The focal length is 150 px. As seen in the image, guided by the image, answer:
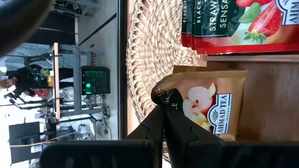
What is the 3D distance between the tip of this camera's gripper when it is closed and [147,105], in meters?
0.19

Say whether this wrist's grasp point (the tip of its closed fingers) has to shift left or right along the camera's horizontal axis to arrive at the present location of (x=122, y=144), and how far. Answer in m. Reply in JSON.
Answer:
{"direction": "left", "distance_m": 0.017}

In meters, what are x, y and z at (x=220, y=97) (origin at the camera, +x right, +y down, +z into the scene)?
(0.050, 0.009, 0.107)

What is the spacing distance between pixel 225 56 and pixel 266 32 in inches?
1.15

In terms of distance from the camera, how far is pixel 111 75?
248.8 centimetres

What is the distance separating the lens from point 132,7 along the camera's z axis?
13.36 inches

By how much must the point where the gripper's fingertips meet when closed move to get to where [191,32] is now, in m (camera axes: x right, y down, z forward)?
(0.022, -0.061, 0.009)

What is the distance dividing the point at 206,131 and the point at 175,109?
0.03 meters

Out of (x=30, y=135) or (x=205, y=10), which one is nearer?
(x=205, y=10)

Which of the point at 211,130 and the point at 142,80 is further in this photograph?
the point at 142,80

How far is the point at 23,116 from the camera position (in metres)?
2.85

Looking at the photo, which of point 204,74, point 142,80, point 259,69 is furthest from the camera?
point 142,80

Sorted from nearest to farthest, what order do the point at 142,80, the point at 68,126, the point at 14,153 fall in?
the point at 142,80 < the point at 14,153 < the point at 68,126

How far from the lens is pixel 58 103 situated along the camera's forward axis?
2.31 metres

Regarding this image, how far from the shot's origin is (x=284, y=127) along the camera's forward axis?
0.12 meters

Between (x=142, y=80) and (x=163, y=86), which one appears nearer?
(x=163, y=86)

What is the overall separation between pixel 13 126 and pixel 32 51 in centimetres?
170.6

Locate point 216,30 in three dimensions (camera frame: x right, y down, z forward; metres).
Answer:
(0.044, -0.037, 0.100)

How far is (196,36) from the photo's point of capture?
0.10 metres

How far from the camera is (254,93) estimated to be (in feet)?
0.45

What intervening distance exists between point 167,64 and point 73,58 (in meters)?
2.64

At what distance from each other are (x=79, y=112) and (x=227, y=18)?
273.7cm

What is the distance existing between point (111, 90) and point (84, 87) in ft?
1.40

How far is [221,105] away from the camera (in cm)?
10.9

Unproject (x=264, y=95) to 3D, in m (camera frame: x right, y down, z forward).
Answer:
(0.101, 0.009, 0.133)

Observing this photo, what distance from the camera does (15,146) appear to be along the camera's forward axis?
2336 millimetres

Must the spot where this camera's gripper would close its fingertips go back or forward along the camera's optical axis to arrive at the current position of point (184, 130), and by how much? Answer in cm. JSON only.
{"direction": "back", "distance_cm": 4.2}
